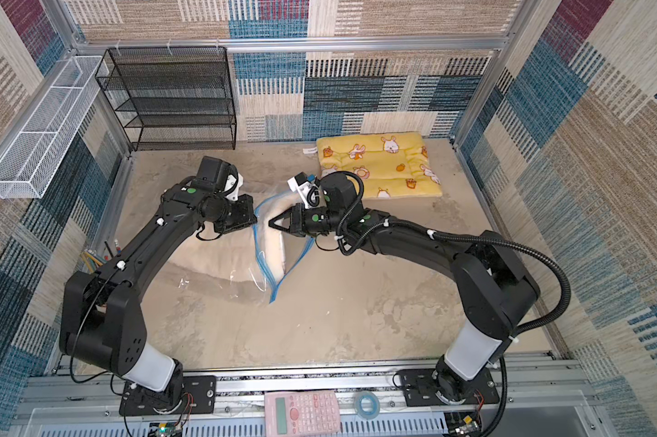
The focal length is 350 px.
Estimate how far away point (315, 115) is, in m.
1.185
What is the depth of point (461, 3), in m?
0.893
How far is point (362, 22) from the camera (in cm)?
92.9
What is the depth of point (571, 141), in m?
0.780
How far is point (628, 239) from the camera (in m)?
0.658
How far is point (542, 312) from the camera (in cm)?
89.2
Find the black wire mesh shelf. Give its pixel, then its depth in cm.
(166, 99), 110.8 cm
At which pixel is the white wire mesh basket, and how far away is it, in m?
(29, 165), 0.719 m
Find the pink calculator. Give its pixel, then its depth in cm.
(287, 414), 71.5 cm
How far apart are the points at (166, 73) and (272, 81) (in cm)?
32.2
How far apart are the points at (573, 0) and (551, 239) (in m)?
0.551
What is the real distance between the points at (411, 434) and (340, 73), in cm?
92.0
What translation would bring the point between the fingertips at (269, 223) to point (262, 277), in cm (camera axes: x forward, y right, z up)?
-3.2, -1.5, -12.2
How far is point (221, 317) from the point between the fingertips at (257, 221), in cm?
25.6
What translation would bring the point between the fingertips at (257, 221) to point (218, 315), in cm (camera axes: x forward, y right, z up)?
1.1, -9.7, -23.7
